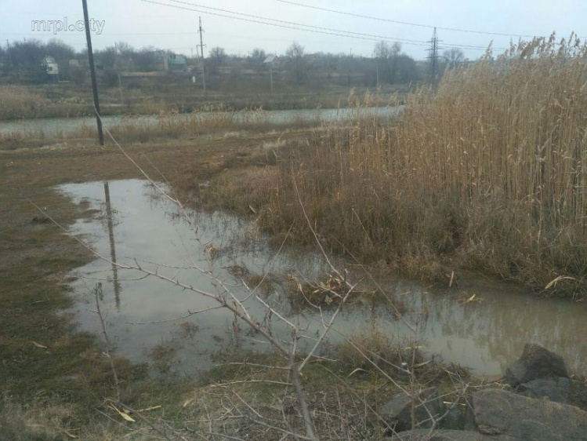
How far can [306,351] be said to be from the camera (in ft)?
13.1

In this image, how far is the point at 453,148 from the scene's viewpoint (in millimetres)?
6427

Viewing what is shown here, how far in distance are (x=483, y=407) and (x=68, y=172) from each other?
11.6 meters

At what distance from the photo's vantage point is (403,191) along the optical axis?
6.59 m

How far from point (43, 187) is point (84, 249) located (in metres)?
4.85

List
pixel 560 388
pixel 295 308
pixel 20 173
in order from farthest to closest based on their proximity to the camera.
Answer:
pixel 20 173 → pixel 295 308 → pixel 560 388

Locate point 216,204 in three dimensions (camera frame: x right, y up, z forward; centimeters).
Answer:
(-123, 26, 862)

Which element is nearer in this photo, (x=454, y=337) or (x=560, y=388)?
(x=560, y=388)

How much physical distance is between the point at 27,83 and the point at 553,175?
3322 cm

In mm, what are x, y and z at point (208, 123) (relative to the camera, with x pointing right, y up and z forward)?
(-3244, 3709, 20591)

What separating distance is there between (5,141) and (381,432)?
1841 cm

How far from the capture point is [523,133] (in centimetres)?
580

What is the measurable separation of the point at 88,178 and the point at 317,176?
6369 millimetres

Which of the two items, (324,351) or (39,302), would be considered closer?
(324,351)

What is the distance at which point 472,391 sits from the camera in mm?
3214

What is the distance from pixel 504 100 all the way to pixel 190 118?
16.4 meters

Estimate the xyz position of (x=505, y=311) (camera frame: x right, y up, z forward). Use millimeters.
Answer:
(1860, -793, 4708)

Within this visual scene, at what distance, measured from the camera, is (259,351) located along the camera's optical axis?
13.1 feet

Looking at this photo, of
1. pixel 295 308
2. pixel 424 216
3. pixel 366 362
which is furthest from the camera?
pixel 424 216

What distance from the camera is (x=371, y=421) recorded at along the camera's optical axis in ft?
9.22

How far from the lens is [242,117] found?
867 inches

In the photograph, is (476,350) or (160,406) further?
(476,350)

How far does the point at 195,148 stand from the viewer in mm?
15451
